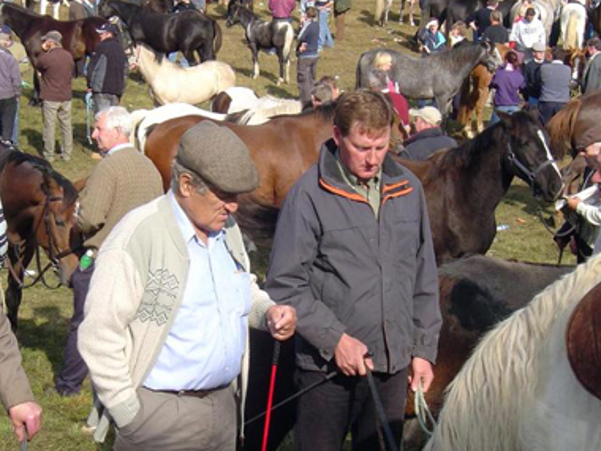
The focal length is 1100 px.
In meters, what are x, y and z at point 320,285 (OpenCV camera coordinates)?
(0.08, 0.24, 4.38)

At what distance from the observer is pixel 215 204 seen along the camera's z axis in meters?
3.71

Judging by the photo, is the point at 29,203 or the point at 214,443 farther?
the point at 29,203

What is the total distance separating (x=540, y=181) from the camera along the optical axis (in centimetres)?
944

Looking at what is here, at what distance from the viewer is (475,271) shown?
5998 millimetres

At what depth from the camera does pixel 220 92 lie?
1643 centimetres

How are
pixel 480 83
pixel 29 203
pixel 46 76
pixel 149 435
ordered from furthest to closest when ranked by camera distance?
pixel 480 83 → pixel 46 76 → pixel 29 203 → pixel 149 435

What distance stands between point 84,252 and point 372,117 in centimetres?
414

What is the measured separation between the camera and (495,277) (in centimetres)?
595

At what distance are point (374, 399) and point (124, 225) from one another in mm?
1234

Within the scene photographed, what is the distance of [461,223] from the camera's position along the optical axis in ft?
28.1

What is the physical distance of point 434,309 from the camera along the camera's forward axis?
14.9ft

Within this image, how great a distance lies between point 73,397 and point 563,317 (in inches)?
181

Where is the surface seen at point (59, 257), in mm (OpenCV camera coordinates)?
(-1740, 228, 7887)

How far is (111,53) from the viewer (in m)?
16.4

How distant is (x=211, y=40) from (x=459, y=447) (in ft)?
61.6

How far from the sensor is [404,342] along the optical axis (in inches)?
174

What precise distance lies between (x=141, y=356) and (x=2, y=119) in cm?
1253

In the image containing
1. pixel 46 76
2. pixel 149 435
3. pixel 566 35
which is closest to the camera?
pixel 149 435

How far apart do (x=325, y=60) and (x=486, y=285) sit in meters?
19.4

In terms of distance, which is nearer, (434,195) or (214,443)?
(214,443)

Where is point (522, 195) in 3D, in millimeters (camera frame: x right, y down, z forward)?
(3025, -408, 15251)

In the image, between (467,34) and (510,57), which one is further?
(467,34)
